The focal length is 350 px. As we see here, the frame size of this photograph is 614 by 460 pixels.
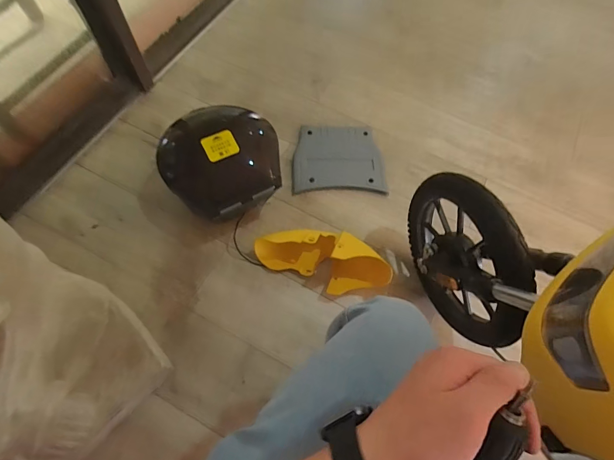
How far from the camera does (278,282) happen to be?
36.72 inches

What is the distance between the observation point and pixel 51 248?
0.87 m

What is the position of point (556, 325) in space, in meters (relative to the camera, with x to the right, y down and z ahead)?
(0.269, 0.103, 0.376)

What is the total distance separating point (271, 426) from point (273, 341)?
0.51 metres

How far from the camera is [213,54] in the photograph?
4.359ft

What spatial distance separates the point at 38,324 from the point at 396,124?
42.97 inches

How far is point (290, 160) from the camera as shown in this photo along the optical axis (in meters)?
1.07

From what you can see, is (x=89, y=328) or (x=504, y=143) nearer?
(x=89, y=328)

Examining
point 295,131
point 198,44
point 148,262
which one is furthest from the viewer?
point 198,44

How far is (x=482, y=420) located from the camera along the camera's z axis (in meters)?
0.21

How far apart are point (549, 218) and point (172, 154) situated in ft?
3.61

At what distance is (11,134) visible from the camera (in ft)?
3.10

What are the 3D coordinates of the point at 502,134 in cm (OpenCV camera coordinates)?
(65.8, -32.1, 117.4)

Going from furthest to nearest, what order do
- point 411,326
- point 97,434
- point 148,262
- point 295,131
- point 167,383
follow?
point 295,131, point 148,262, point 167,383, point 97,434, point 411,326

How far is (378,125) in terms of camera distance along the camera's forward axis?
3.827ft

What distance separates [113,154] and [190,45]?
21.20 inches

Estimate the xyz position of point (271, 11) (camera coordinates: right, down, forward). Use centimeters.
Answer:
(-15.0, -93.1, 147.9)

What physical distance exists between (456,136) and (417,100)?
0.587 feet

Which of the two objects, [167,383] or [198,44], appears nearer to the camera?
[167,383]

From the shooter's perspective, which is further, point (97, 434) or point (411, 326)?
point (97, 434)

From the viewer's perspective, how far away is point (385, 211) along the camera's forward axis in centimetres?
103.1

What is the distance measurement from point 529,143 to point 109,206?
1.34 meters

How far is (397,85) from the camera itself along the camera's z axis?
121.9cm
